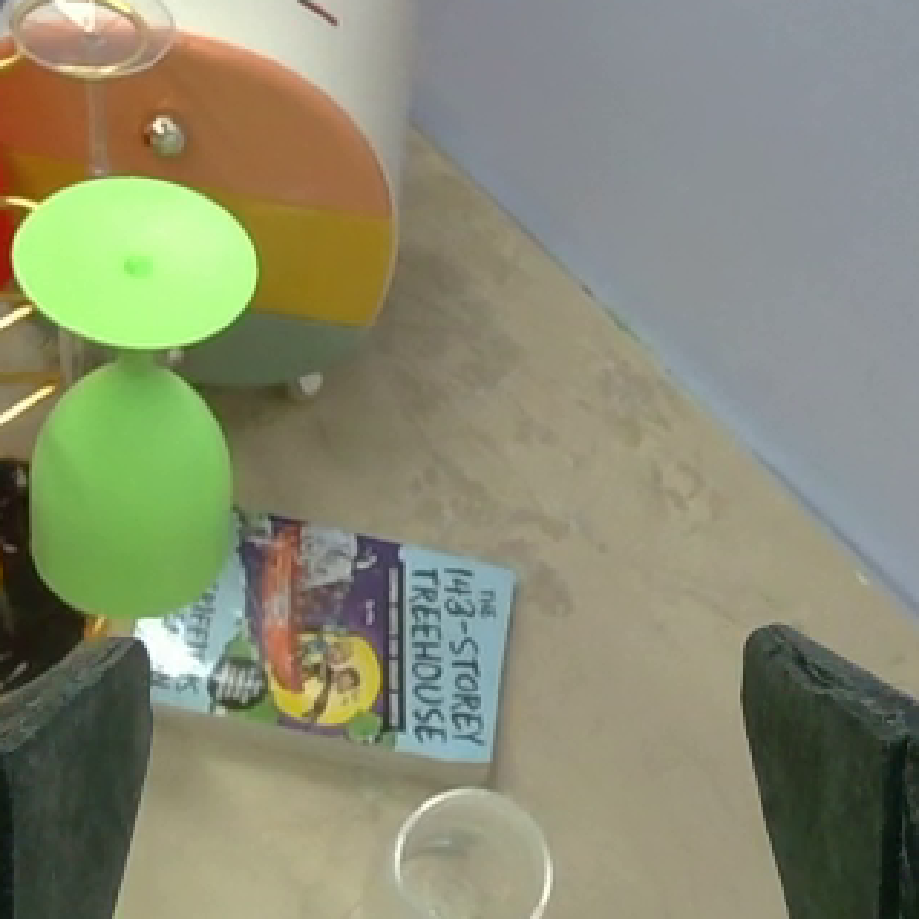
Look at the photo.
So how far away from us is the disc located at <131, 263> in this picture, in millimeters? 361 mm
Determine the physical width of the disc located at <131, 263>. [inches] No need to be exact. 3 in
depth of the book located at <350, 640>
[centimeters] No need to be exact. 62 cm
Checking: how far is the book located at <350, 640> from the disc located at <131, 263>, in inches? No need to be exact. 12 in
